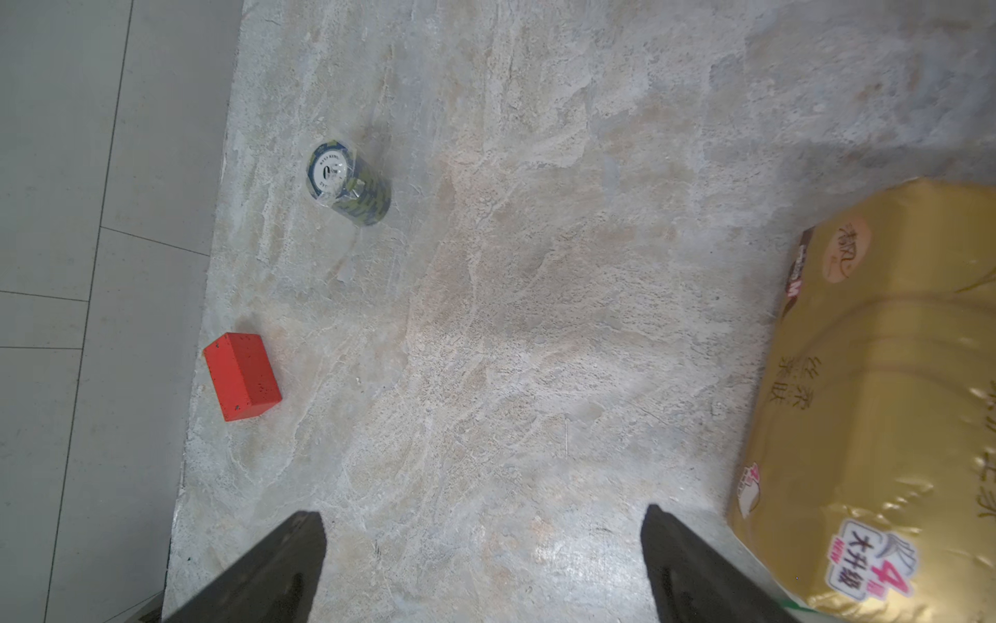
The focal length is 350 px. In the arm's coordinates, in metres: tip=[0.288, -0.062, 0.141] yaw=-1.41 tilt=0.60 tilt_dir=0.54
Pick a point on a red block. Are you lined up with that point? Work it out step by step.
Red block: pixel (247, 390)
Where the gripper would land if lowered straight down: (536, 428)
Error right in the picture ≈ -0.208 m
Error up in the picture ≈ 0.021 m
Picture right, in the arm's axes = (cos(yaw), sin(yaw)) = (cos(-1.41), sin(-1.41)) = (0.160, -0.987)
Picture up, in the arm's axes = (-sin(yaw), cos(yaw)) = (0.987, 0.160)
Move = error right × picture right + error up × picture up = -0.208 × (0.160, -0.987) + 0.021 × (0.987, 0.160) = (-0.013, 0.209) m
New position = tip + move = (0.288, -0.062) + (-0.013, 0.209) = (0.275, 0.147) m
Length of the move = √((-0.013)² + 0.209²) = 0.209 m
Lined up (within 0.02 m)? 0.209 ≥ 0.02, so no
